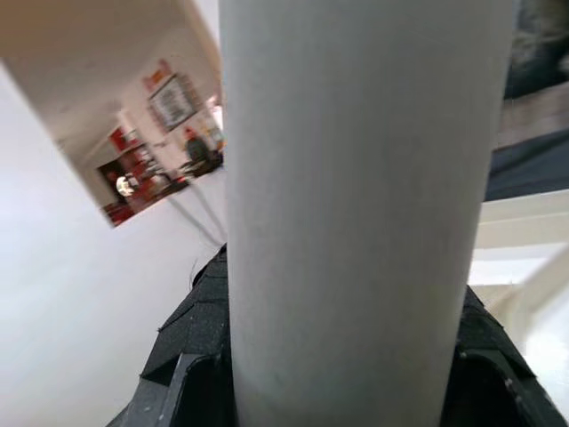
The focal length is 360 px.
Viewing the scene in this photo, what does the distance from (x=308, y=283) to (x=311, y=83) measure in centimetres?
2.8

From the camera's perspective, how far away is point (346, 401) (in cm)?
5.5

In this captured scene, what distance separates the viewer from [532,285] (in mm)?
329

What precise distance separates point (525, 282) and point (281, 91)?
37.3cm

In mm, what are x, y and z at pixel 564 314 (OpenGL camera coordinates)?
(241, -89, -309)

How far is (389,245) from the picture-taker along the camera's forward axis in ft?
0.170

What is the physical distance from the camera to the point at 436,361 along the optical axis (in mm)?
58

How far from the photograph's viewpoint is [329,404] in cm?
5.5

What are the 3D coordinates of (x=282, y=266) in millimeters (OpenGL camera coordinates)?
(0, -8, -53)

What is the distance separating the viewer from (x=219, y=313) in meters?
0.067

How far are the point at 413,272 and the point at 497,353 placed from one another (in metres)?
0.026

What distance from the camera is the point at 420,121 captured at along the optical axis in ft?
0.157

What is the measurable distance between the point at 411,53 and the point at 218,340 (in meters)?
0.053

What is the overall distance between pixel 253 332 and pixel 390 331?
21mm

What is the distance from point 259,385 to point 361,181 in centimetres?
3.6

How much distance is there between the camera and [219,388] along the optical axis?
6.1 cm

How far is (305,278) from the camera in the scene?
0.052m

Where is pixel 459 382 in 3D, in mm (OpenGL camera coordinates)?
(31, -30, -63)
